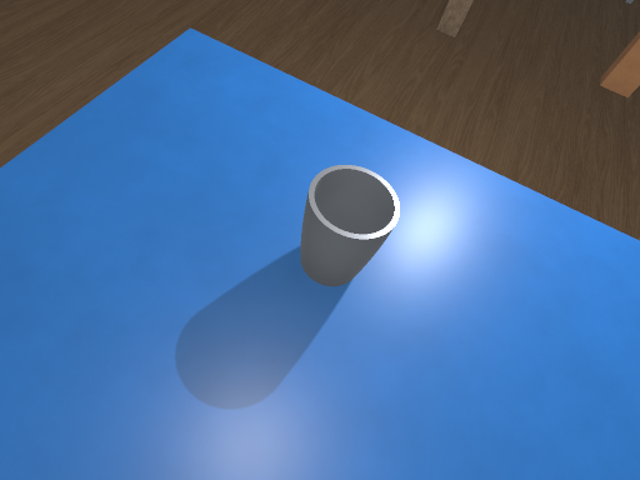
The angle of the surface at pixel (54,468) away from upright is 90 deg.
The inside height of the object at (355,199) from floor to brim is 7.8 cm.
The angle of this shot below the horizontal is 54 deg.
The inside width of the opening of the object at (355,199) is 5.7 cm.
